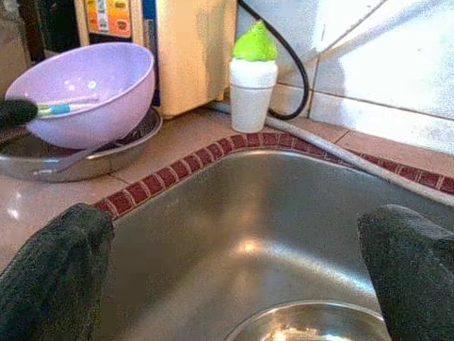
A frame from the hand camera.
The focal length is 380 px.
The breadth of the green cap at pixel <255, 46> is about 4cm.
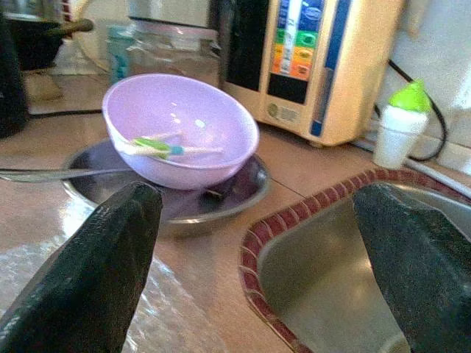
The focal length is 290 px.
The breadth of the bowl at pixel <157, 106> is about 13cm.
